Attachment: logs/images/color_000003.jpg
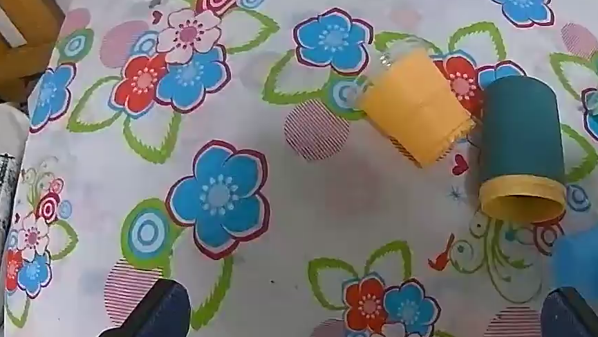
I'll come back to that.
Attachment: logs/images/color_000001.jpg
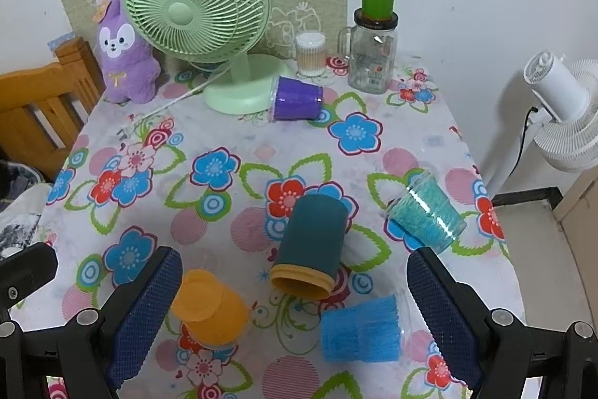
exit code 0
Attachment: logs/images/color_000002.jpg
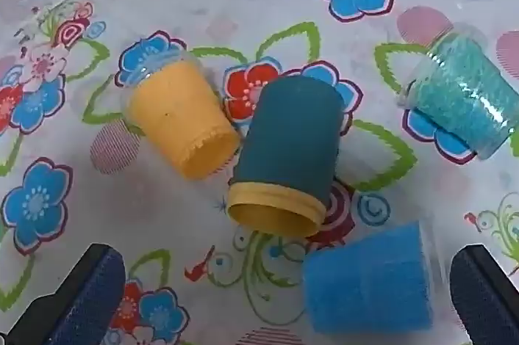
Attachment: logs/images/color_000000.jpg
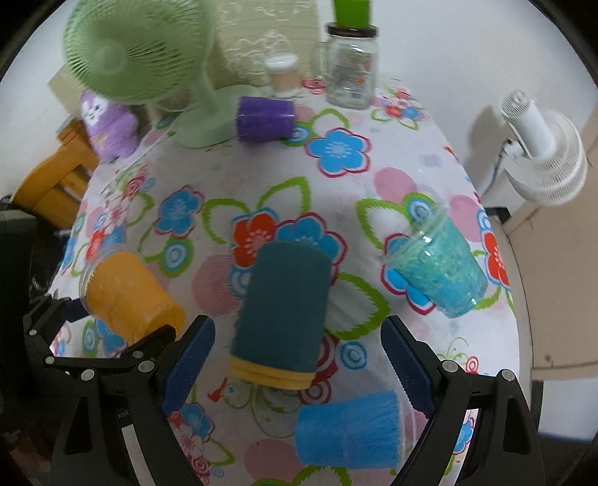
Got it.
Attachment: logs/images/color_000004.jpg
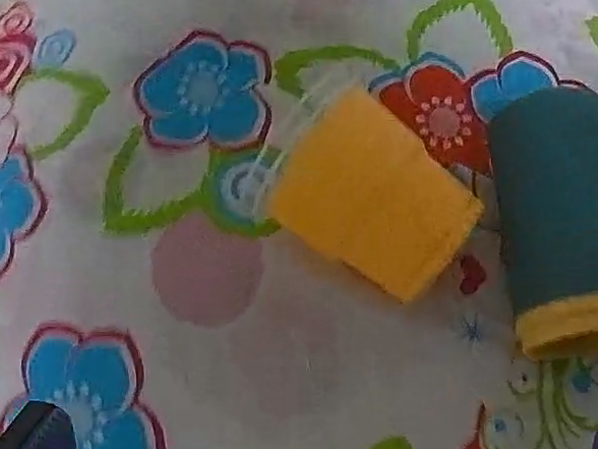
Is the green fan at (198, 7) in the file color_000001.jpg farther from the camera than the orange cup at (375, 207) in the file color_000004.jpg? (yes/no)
yes
